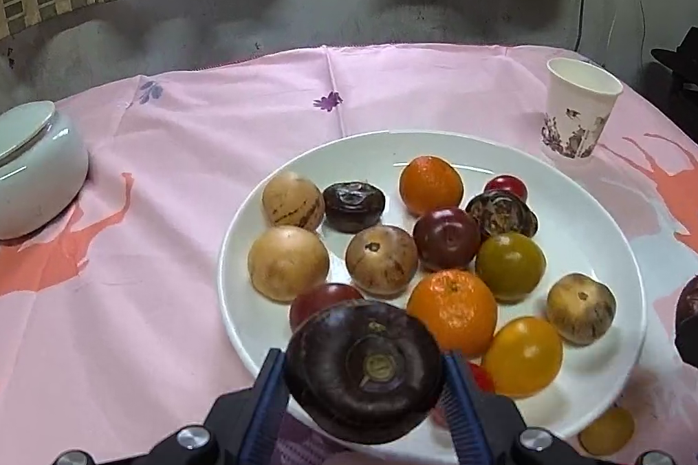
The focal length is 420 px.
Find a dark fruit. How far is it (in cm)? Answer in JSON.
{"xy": [364, 367], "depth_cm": 10.4}
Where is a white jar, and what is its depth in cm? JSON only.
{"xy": [25, 166], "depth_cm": 25.7}
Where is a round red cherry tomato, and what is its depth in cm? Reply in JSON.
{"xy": [509, 184], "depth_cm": 28.0}
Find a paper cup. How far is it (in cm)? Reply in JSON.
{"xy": [582, 94], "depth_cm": 29.6}
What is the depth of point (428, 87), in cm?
43.3
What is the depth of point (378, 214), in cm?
27.8
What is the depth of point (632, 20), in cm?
93.8
